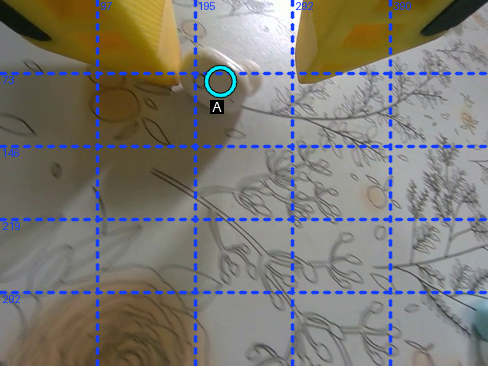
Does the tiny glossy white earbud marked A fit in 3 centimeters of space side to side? yes
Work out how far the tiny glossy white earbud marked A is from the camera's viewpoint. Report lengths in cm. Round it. 9 centimeters
